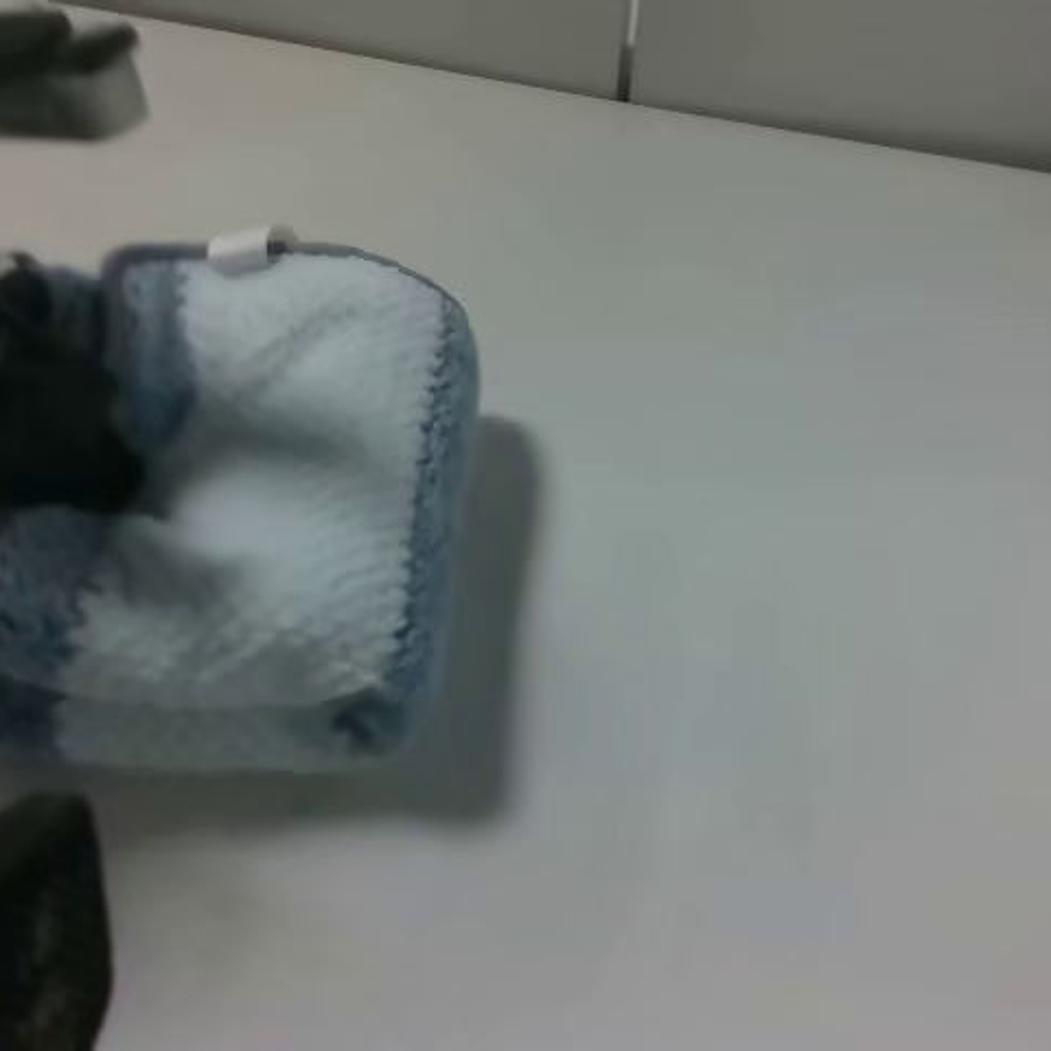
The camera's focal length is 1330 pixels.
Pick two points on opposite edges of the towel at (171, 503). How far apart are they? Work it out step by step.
Actual span ≈ 16.2 cm
Endpoints: (136, 767), (204, 261)
Span in the image = sqrt((204 - 136)^2 + (767 - 261)^2) = 511 px
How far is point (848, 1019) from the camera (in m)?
0.381
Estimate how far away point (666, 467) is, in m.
0.518
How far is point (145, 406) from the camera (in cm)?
41.3
